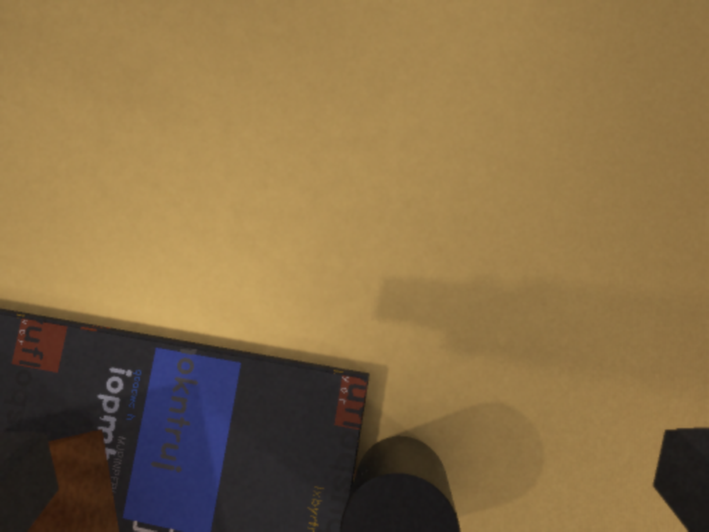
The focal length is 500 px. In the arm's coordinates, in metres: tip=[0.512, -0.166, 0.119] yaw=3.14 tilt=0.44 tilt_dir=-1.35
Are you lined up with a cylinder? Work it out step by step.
Cylinder: at (400, 491)
Spot straight below the gripper: (381, 388)
Offset right in the image ≈ 0.006 m
Offset up in the image ≈ -0.018 m
Image right, in the arm's axes = (cos(yaw), sin(yaw)) = (cos(3.14), sin(3.14)) = (-1.000, 0.002)
Image up, in the arm's axes = (-sin(yaw), cos(yaw)) = (-0.002, -1.000)
Move = offset right * image right + offset up * image up = 0.006 * (-1.000, 0.002) + (-0.018) * (-0.002, -1.000) = (-0.006, 0.018) m
Goal = tip + move = (0.512, -0.166) + (-0.006, 0.018) = (0.506, -0.148) m
Distance to move = sqrt((-0.006)^2 + 0.018^2) = 0.019 m
Lined up (within 0.02 m)? 0.019 < 0.02, so yes
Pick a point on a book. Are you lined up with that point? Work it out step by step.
Book: at (190, 424)
Spot straight below the gripper: (381, 388)
Offset right in the image ≈ -0.058 m
Offset up in the image ≈ -0.010 m
Image right, in the arm's axes = (cos(yaw), sin(yaw)) = (cos(3.14), sin(3.14)) = (-1.000, 0.002)
Image up, in the arm's axes = (-sin(yaw), cos(yaw)) = (-0.002, -1.000)
Move = offset right * image right + offset up * image up = -0.058 * (-1.000, 0.002) + (-0.010) * (-0.002, -1.000) = (0.058, 0.010) m
Goal = tip + move = (0.512, -0.166) + (0.058, 0.010) = (0.570, -0.156) m
Distance to move = sqrt(0.058^2 + 0.010^2) = 0.059 m
Lined up (within 0.02 m)? 0.059 >= 0.02, so no
